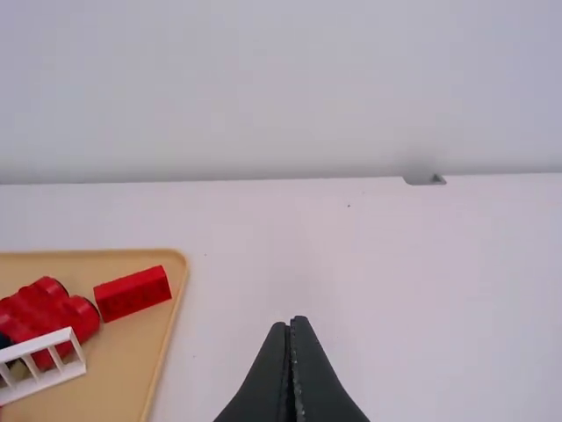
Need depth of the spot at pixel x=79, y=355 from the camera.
Roughly 0.269 metres.
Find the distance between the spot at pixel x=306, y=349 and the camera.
0.073 metres, roughly.
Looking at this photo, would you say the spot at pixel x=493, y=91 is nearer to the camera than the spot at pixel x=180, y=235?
No
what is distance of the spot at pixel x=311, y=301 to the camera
Roughly 0.346 metres from the viewpoint.
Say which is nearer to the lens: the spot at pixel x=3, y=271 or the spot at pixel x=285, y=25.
The spot at pixel x=3, y=271 is nearer the lens.
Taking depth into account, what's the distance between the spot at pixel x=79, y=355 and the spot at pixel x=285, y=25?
They're about 0.450 metres apart.
